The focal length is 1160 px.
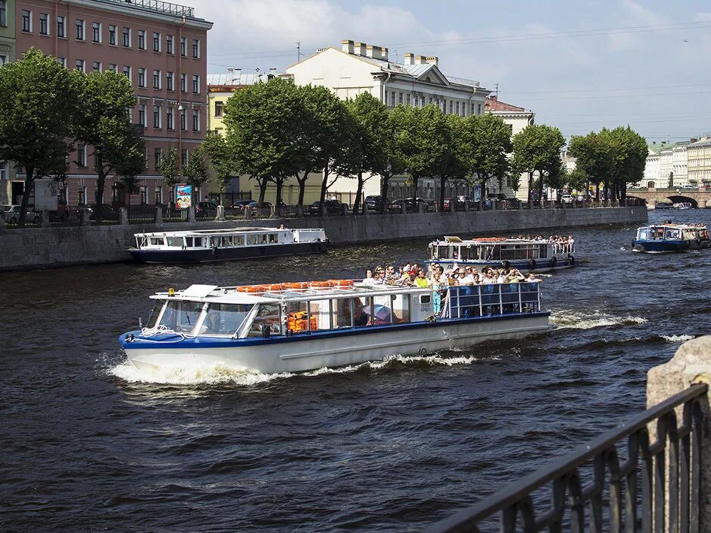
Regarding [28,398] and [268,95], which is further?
[268,95]

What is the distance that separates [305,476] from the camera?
57.3ft

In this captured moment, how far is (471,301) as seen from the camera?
102ft

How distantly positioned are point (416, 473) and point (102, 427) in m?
6.13

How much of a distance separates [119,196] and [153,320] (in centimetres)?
5231

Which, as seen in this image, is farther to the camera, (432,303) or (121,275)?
(121,275)

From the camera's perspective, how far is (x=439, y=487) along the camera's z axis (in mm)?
17028

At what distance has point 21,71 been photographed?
55.9 metres

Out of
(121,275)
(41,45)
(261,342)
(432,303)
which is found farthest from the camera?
(41,45)

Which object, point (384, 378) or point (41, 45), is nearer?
point (384, 378)

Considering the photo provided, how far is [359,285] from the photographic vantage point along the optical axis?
2952 centimetres

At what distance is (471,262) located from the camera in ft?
182

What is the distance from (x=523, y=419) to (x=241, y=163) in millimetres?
54966

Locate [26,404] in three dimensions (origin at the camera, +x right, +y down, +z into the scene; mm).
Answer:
(-6323, 2648, 22409)

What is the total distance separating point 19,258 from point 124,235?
27.9 ft

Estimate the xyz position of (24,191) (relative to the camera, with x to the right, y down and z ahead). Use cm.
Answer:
(-1691, -384, 5942)

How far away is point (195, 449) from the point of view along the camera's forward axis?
19.2 m

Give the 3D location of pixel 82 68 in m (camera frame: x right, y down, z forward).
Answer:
(-17.96, -13.07, 76.43)

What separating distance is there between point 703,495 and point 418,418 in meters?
16.5

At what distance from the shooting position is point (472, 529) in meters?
3.48

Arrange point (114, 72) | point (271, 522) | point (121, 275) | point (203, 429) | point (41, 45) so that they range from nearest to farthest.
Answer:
point (271, 522) < point (203, 429) < point (121, 275) < point (114, 72) < point (41, 45)

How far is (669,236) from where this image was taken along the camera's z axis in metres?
74.4

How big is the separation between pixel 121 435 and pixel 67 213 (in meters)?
39.1
